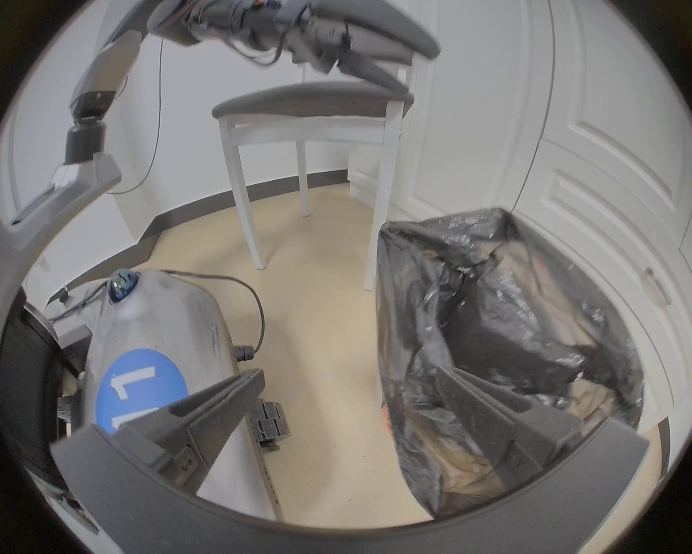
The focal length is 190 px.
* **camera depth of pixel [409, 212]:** 67.1 centimeters
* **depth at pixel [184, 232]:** 71.3 centimeters
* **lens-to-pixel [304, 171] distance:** 67.0 centimeters
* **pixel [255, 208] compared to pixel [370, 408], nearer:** Pixel [370, 408]
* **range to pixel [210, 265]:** 55.2 centimeters
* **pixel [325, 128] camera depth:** 26.3 centimeters
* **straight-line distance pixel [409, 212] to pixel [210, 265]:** 74.4 centimeters
